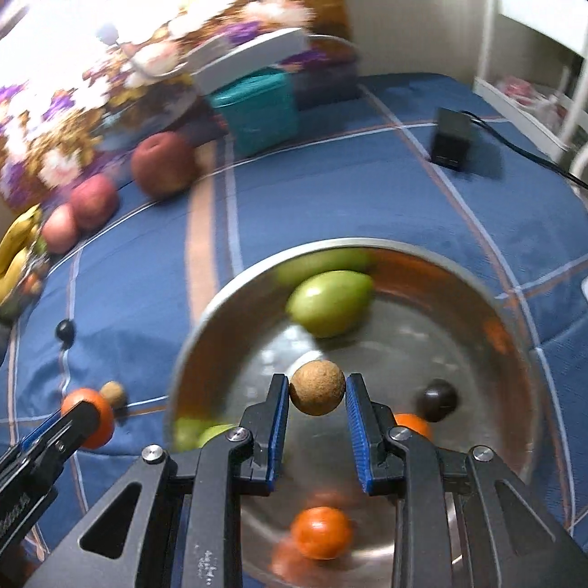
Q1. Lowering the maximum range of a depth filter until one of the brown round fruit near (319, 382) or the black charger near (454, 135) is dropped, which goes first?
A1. the black charger

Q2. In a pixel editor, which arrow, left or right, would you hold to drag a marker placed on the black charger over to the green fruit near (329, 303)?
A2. left

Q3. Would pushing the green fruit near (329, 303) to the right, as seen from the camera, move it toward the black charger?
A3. yes

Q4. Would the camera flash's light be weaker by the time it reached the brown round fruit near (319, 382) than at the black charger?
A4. no

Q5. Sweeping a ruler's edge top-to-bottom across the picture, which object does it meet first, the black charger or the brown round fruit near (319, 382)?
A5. the black charger

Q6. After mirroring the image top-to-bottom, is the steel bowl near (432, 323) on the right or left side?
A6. right

